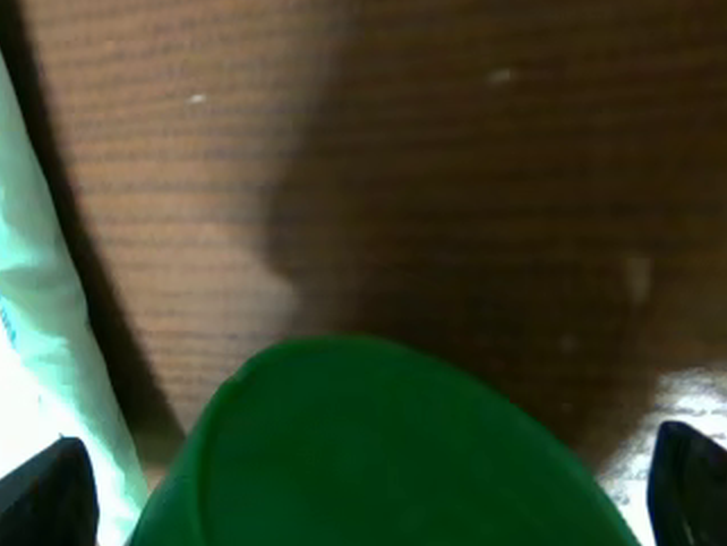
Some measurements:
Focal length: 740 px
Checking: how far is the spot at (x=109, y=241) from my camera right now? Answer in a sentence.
The depth is 0.137 m.
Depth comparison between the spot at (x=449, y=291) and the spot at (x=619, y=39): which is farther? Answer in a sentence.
The spot at (x=449, y=291) is more distant.
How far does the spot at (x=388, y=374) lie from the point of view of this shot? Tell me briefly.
0.108 m, roughly.
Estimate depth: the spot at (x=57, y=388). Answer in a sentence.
Its depth is about 0.129 m.
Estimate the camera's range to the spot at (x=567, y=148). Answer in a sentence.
Its depth is about 0.102 m.
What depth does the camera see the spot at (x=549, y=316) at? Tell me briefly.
Estimated at 0.112 m.
